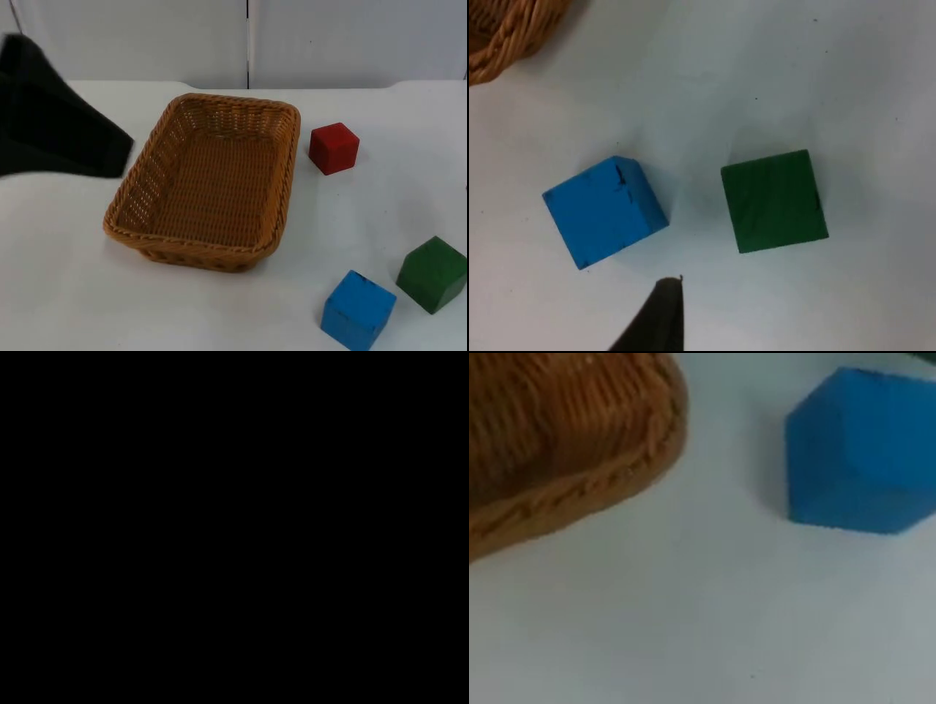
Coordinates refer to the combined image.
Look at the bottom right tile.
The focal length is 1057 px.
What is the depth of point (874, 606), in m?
0.434
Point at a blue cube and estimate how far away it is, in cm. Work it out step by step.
Location: (874, 452)
Endpoints: (874, 372), (874, 532)
Size in the image = 532 − 372 = 160 px
True size ≈ 6.6 cm
Distance from the camera = focal length × true size / size in the image = 1057 × 6.6 / 160 = 43.6 cm
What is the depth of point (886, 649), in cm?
42.8
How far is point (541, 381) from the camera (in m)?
0.412
